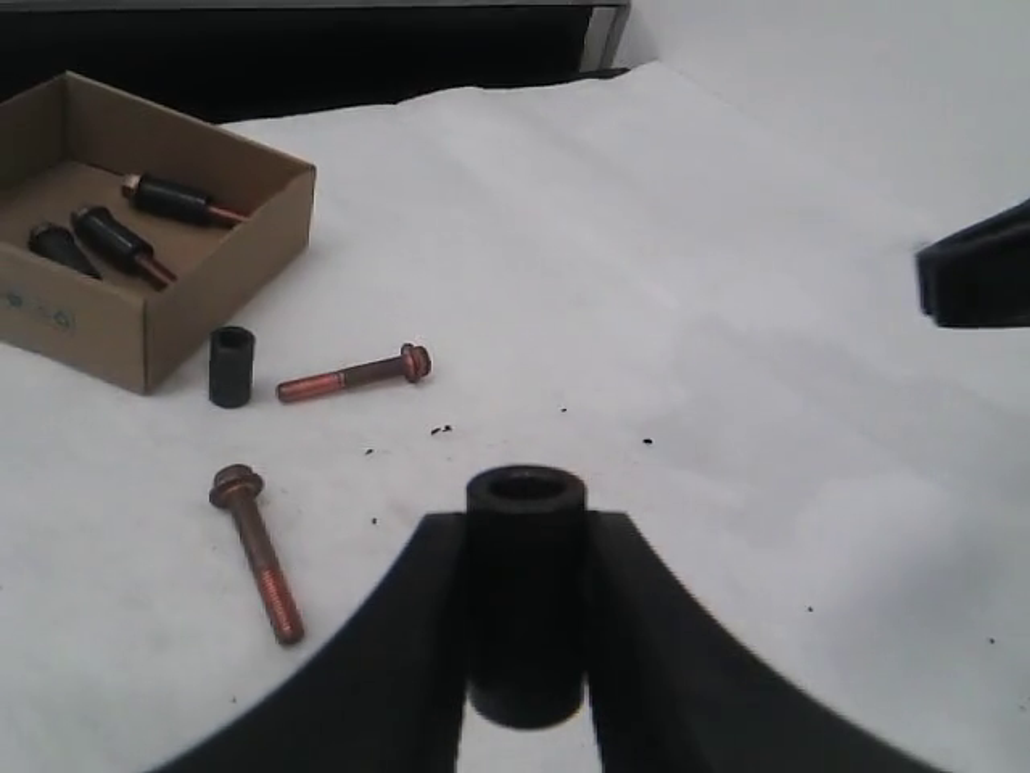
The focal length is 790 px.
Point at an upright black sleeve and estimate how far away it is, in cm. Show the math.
Position in the image: (527, 638)
Endpoints: (524, 464), (524, 730)
Size in the image = 730 - 464 = 266 px
Real size ~ 3.5 cm
Depth = focal length * real size / size in the image = 790 * 3.5 / 266 = 10.4 cm
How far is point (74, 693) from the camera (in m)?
0.245
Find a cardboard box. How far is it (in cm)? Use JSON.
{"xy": [192, 313], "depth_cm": 35.2}
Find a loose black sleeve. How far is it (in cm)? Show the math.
Position in the image: (230, 364)
Endpoints: (230, 408), (233, 326)
Size in the image = sqrt((233 - 230)**2 + (408 - 326)**2) = 82 px
Real size ~ 3.6 cm
Depth = focal length * real size / size in the image = 790 * 3.6 / 82 = 34.7 cm
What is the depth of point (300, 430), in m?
0.349
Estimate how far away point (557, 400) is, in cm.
40.8
